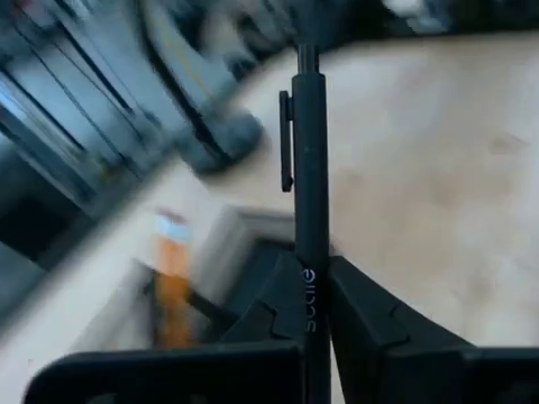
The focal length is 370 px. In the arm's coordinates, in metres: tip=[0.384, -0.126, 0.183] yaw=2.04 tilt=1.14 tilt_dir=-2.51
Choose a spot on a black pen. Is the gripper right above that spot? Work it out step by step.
Black pen: pixel (308, 168)
Going straight down, the gripper lands at: (316, 268)
Gap right in the image ≈ 0.007 m, after correcting for the viewing angle (in raw pixels, the point is left of the landing spot)
Gap up in the image ≈ 0.011 m
Image right, in the arm's axes = (cos(yaw), sin(yaw)) = (cos(2.04), sin(2.04)) = (-0.452, 0.892)
Image up, in the arm's axes = (-sin(yaw), cos(yaw)) = (-0.892, -0.452)
Move = gap right * image right + gap up * image up = 0.007 * (-0.452, 0.892) + 0.011 * (-0.892, -0.452) = (-0.013, 0.001) m
Target = tip + move = (0.384, -0.126) + (-0.013, 0.001) = (0.371, -0.125) m
Length of the move = sqrt((-0.013)^2 + 0.001^2) = 0.013 m
Lined up (within 0.02 m)? 0.013 < 0.02, so yes
